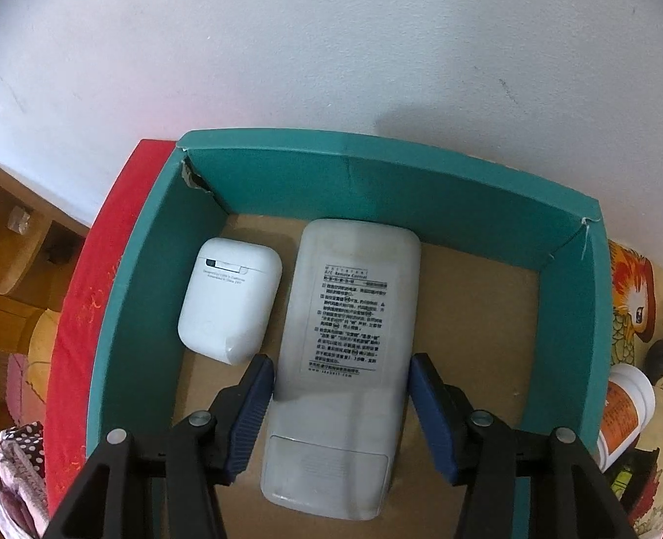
Question: What's the 3D distance the white remote near (x=347, y=345) to the surface at (x=577, y=336)? A rough figure will do.
Answer: I get 0.08 m.

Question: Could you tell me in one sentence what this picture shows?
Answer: A black two-fingered gripper reaches into a teal-sided box holding a white earbud case and a white remote lying face down, with a pale wall behind.

Question: Give me the depth of the box floor near (x=480, y=321). A rough figure will do.
Answer: The box floor near (x=480, y=321) sits about 0.11 m away.

Question: If you stretched a string from the white earbud case near (x=230, y=301) straight to the box floor near (x=480, y=321), how long would it be? A rough figure will do.
Answer: Straight line: 0.10 m.

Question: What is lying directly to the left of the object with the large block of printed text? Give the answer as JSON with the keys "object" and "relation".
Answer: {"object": "white earbud case", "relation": "next to the remote, on its left"}

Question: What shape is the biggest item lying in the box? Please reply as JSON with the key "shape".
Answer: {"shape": "long rectangle with rounded corners"}

